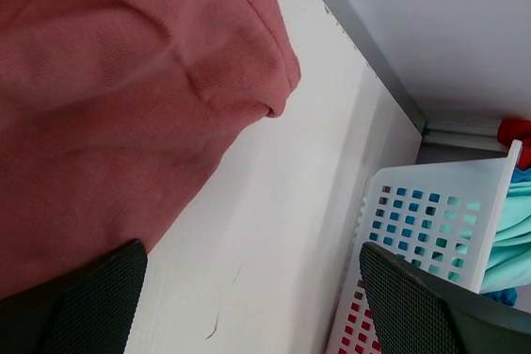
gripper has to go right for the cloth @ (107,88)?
no
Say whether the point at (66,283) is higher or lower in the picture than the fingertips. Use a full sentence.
In the picture, the point at (66,283) appears lower than the fingertips.
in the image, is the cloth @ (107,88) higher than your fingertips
Yes.
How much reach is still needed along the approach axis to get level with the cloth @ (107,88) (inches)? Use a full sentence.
The fingertips would draw level with the cloth @ (107,88) after a forward move of 0.8 inches.
